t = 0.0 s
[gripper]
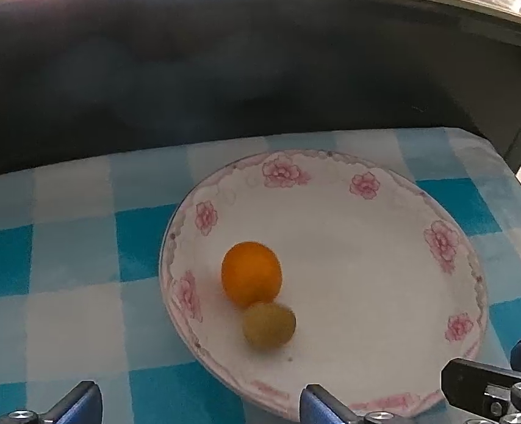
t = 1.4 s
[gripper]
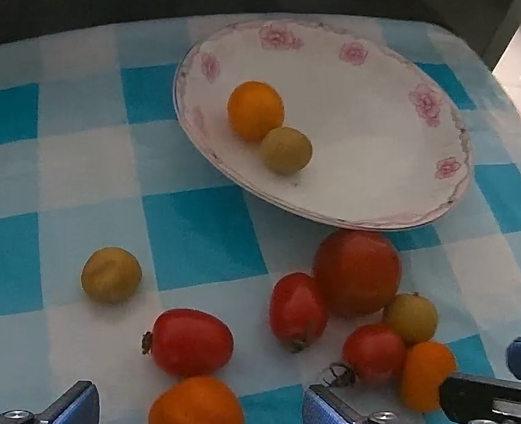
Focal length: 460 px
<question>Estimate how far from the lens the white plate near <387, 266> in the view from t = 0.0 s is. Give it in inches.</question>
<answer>10.9 inches from the camera.</answer>
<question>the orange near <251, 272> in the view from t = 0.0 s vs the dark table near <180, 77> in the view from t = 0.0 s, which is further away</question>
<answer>I think the dark table.</answer>
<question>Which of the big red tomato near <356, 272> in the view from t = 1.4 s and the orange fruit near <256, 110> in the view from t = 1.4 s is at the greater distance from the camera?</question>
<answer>The orange fruit is the farther one.</answer>
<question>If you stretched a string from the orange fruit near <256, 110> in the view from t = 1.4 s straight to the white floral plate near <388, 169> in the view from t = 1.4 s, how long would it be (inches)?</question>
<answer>I'd say 3.6 inches.</answer>
